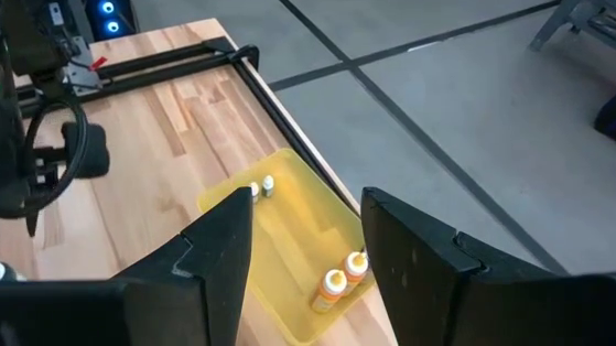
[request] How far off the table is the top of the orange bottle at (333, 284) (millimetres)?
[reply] approx. 104 mm
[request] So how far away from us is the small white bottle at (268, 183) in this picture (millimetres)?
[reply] approx. 595 mm
